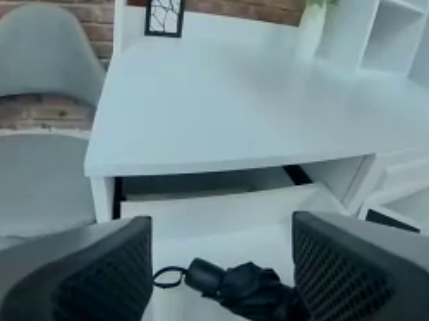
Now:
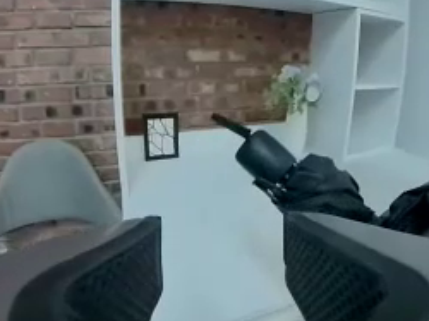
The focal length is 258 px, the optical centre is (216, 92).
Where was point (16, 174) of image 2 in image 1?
[4, 37]
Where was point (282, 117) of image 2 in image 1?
[296, 19]
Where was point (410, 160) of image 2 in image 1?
[423, 93]
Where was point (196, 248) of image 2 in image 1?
[188, 94]
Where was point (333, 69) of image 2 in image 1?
out of view
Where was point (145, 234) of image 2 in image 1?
on the gripper
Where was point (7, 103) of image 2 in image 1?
out of view
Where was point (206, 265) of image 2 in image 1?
[197, 109]
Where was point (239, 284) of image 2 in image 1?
[234, 129]
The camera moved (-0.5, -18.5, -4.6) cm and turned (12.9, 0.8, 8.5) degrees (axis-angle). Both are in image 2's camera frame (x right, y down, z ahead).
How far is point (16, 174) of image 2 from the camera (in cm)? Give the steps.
In image 1: (4, 37)
Lens distortion: too large to triangulate
Depth ~ 67.5 cm
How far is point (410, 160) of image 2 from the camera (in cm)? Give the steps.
In image 1: (423, 93)
Lens distortion: too large to triangulate
Depth ~ 78.1 cm
